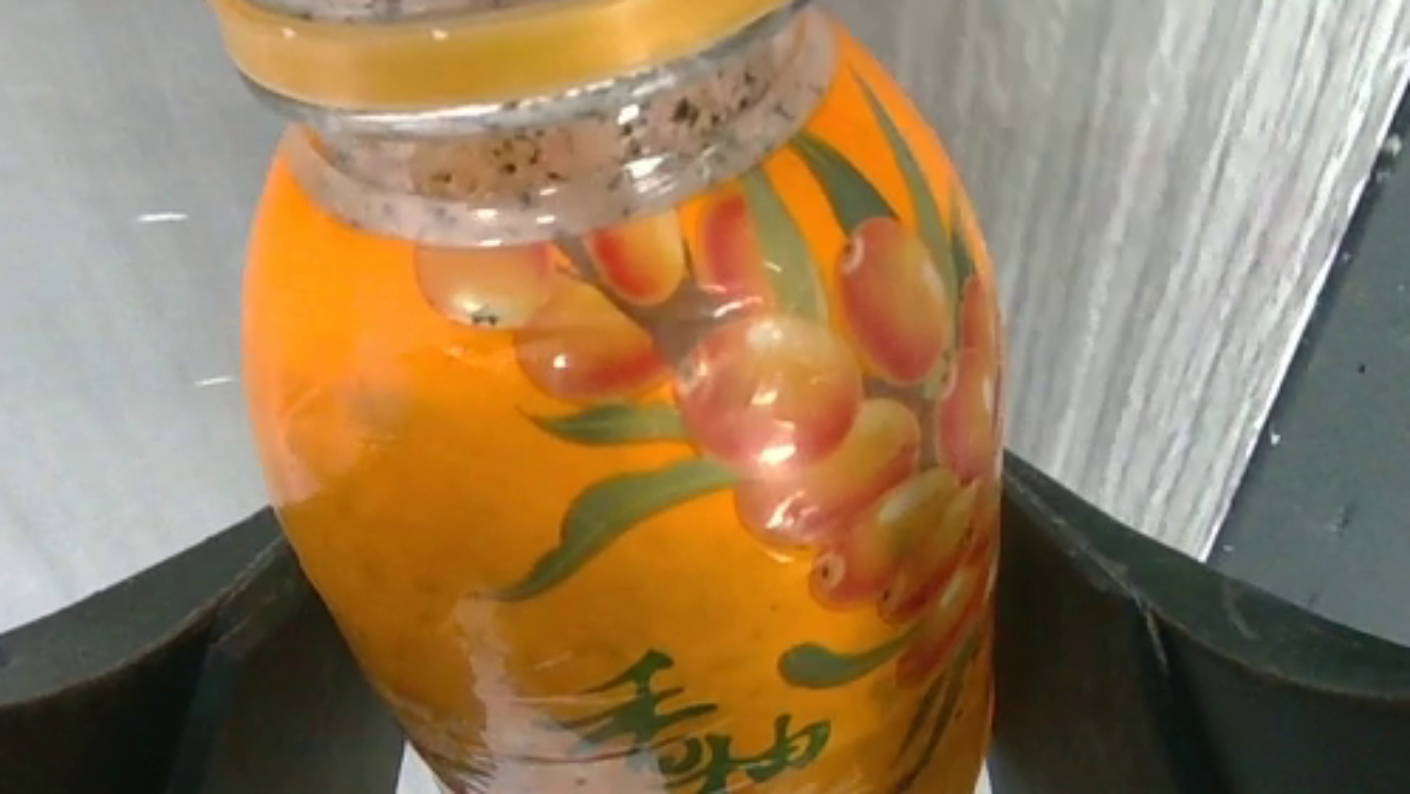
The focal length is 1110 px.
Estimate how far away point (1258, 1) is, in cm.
13.0
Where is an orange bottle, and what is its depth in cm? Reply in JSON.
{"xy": [623, 343], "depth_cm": 7.2}
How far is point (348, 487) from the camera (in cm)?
8.0
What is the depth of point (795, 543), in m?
0.079
